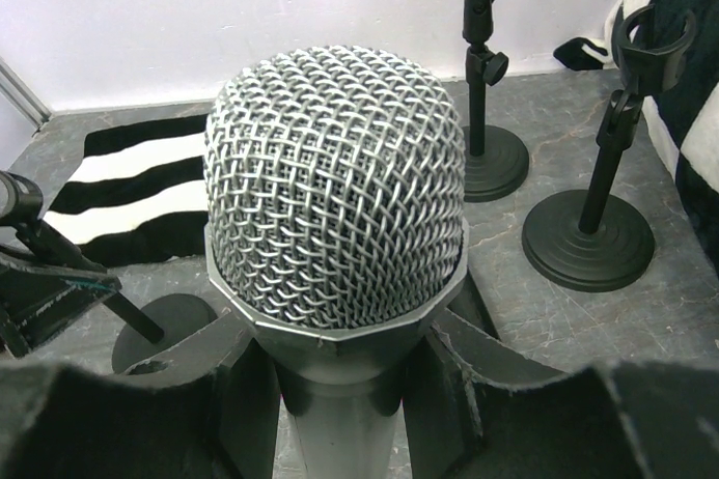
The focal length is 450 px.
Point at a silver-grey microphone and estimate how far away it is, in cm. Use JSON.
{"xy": [337, 227], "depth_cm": 6.8}
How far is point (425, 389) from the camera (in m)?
0.087
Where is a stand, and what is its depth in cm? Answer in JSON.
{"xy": [588, 235], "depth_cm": 40.6}
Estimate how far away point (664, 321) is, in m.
0.366
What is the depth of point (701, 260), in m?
0.390
